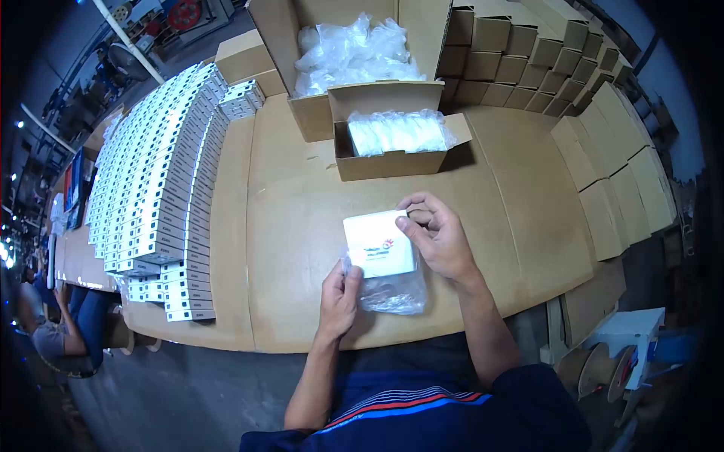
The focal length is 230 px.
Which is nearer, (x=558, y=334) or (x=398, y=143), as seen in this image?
(x=398, y=143)

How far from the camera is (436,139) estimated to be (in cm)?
39.8

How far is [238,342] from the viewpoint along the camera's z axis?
418mm

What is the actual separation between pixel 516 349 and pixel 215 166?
79.1 cm

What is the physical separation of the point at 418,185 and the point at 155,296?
66.3 centimetres

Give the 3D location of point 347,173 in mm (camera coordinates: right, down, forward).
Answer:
(-19, -109, 470)

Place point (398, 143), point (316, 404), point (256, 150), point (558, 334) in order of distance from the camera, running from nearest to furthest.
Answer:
point (316, 404)
point (398, 143)
point (256, 150)
point (558, 334)

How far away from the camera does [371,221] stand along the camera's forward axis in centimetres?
31.2

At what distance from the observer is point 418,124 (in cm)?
41.9

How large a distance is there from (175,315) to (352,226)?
0.426 m

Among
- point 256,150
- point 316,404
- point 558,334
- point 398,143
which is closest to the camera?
point 316,404

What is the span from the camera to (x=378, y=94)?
1.236 feet

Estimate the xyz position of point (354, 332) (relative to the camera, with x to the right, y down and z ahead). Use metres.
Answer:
(-0.004, 0.204, 0.414)

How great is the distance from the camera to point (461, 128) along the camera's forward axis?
0.394 m

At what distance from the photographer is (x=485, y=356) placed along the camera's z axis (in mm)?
299

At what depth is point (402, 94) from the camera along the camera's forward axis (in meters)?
0.381

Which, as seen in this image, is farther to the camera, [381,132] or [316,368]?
[381,132]

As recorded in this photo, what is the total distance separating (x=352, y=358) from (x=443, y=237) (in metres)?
0.342

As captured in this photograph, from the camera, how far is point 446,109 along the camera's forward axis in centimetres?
55.7

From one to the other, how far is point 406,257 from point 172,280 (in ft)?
1.571

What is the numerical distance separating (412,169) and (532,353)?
1.508m

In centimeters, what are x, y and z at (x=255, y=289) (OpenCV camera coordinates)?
(-21.7, 13.6, 45.6)

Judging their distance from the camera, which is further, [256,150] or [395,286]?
[256,150]
